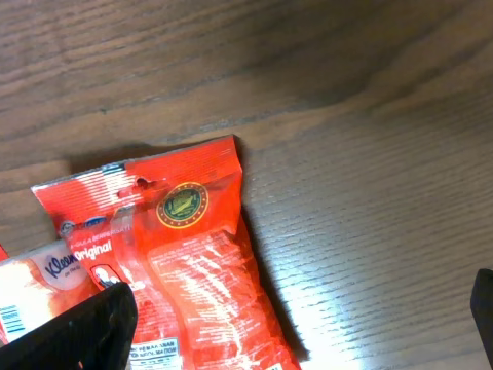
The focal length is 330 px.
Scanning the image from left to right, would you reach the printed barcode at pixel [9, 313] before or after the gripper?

before

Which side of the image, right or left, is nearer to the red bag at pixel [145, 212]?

left

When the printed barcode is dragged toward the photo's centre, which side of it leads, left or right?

right

